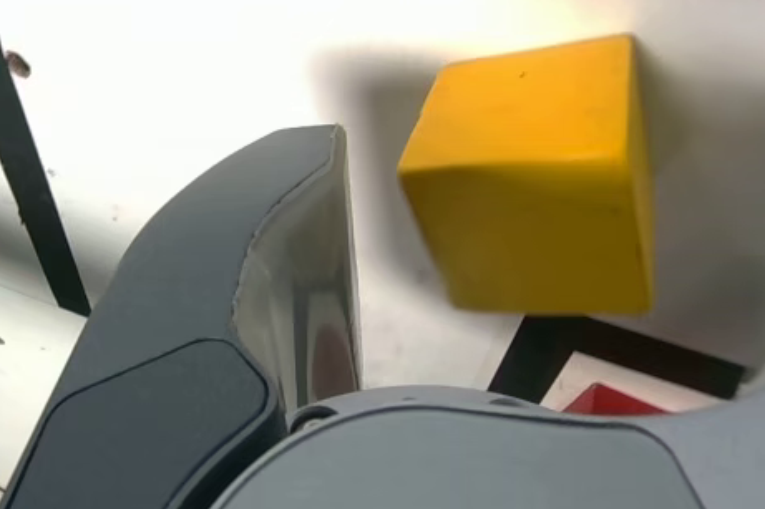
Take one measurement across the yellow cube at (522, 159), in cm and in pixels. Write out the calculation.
Real size ≈ 5.4 cm
Opposite edges: (509, 55), (542, 313)
Size in the image = sqrt((542 - 509)^2 + (313 - 55)^2) = 260 px
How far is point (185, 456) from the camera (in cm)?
6.3
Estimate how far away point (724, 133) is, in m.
0.14
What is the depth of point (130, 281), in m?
0.09
